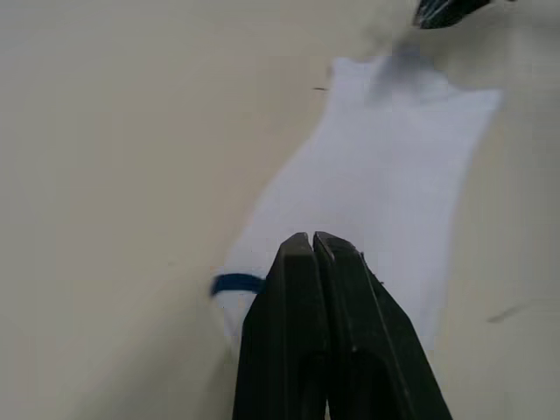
Query: Is the spot at (228, 258) or the spot at (465, 130) the nearer one? Reply in plain English.
Result: I'd say the spot at (228, 258).
Query: Could you figure out which of the spot at (248, 260) and the spot at (313, 108) is farther away? Reply in plain English.
Result: The spot at (313, 108) sits farther back.
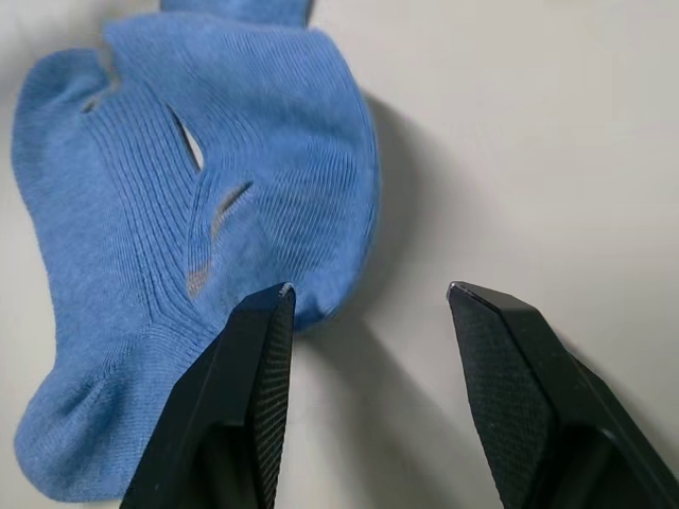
Query: Is the spot at (331, 361) or the spot at (492, 302) the nearer one? Reply in plain English.
Result: I'd say the spot at (492, 302).
Query: Could you figure out which of the spot at (80, 164) and the spot at (224, 174) is farther away? Reply in plain English.
Result: The spot at (80, 164) sits farther back.
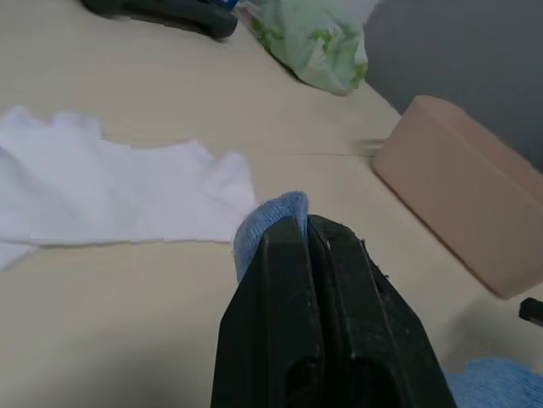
Query: Is the spot at (118, 257) or the spot at (131, 166) the nearer one? Reply in plain English.
Result: I'd say the spot at (118, 257).
Query: Could you figure out which of the spot at (43, 264) and the spot at (393, 136) is farther away? Reply in plain English.
Result: The spot at (393, 136) sits farther back.
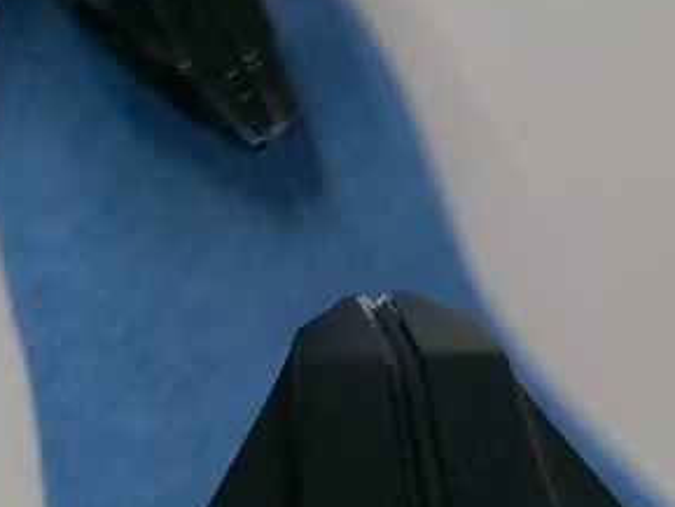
Query: Is the spot at (363, 461) or the spot at (15, 185) the nearer one? Reply in plain English.
Result: I'd say the spot at (363, 461).
Query: Could you figure out which of the spot at (171, 295) and the spot at (552, 487) is farther away? Reply in plain English.
Result: The spot at (171, 295) sits farther back.
